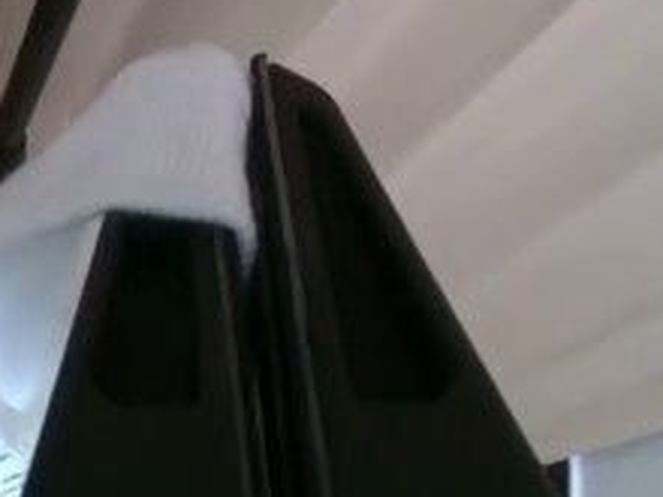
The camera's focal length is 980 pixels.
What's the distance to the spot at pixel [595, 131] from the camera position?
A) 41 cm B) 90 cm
B) 90 cm
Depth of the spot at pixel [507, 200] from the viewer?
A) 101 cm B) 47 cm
A) 101 cm
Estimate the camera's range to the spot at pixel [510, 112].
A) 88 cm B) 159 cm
A) 88 cm
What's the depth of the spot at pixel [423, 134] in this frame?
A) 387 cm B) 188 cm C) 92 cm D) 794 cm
C) 92 cm
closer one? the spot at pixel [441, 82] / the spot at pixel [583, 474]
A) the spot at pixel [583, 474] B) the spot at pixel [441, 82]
B) the spot at pixel [441, 82]
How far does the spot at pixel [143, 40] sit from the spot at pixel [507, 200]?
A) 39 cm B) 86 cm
A) 39 cm
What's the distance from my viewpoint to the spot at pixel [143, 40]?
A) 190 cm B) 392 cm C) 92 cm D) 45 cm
C) 92 cm
